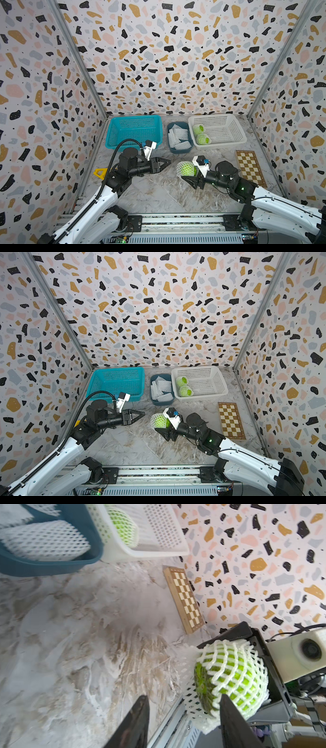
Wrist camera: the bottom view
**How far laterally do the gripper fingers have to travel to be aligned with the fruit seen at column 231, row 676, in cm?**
4.1 centimeters to the right or so.

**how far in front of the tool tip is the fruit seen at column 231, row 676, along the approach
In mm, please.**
Still 42 millimeters.

